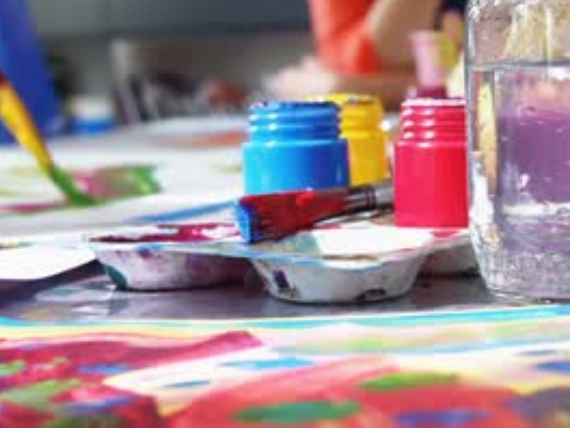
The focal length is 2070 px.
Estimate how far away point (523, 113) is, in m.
0.700
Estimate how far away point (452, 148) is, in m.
0.758
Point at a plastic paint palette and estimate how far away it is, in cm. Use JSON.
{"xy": [283, 260], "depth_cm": 70.0}
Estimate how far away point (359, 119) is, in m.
0.878
